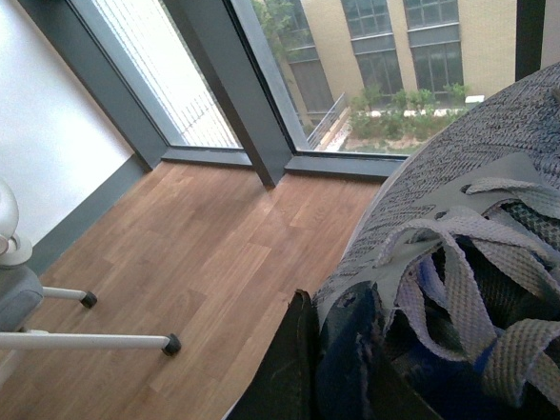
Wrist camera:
The camera is separated from the shoe near (470, 226) by 0.09 m.
The image puts the spot at pixel (172, 368) at a depth of 1.00 m.
The spot at pixel (121, 367) sits 1.07 m from the camera.
Measured point to point, the spot at pixel (469, 193) and the spot at pixel (172, 368) are 1.04 m apart.
Of the spot at pixel (524, 138) and the spot at pixel (277, 250), the one in front from the camera's view is the spot at pixel (524, 138).
